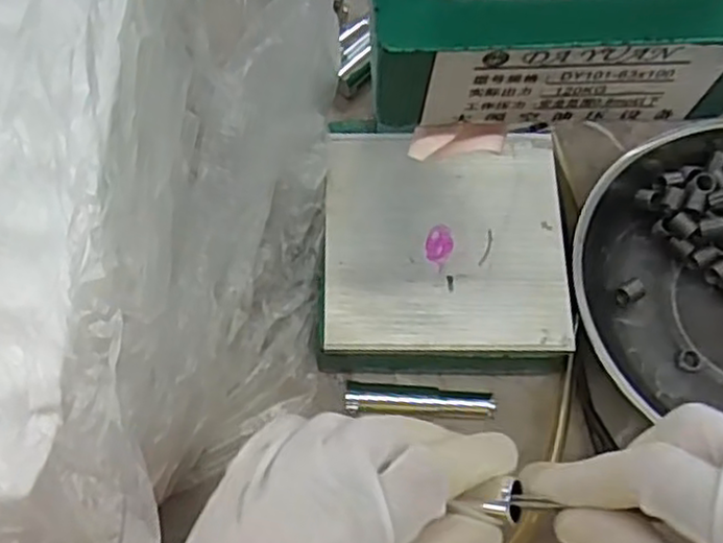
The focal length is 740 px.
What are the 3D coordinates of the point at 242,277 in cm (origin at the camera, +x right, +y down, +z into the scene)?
(-6.0, 0.3, 37.2)

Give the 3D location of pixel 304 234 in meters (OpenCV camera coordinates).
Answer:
(-0.030, -0.019, 0.387)

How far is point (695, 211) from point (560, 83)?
27.6 centimetres

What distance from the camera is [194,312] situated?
31.0 centimetres

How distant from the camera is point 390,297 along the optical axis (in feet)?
1.21

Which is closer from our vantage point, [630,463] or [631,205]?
[630,463]

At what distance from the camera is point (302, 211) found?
0.39m

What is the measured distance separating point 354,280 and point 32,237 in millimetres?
171

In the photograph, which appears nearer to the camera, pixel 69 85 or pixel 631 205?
pixel 69 85

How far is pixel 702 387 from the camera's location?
39.9cm

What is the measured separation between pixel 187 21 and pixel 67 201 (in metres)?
0.16

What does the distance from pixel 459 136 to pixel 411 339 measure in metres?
0.17

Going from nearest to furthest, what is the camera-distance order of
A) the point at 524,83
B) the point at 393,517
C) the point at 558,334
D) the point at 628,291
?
the point at 524,83 → the point at 393,517 → the point at 558,334 → the point at 628,291

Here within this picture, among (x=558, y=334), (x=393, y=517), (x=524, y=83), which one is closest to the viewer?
(x=524, y=83)

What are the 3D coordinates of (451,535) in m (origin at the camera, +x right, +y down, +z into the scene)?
(0.031, 0.092, 0.260)

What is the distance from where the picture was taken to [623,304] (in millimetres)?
412

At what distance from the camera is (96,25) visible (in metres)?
0.26

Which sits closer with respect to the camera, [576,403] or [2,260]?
[2,260]

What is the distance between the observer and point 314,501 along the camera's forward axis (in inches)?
9.10

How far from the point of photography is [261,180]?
0.38 meters

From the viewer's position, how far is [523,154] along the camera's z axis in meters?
0.40

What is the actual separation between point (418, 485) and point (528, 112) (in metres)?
0.12

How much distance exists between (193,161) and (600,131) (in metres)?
0.27
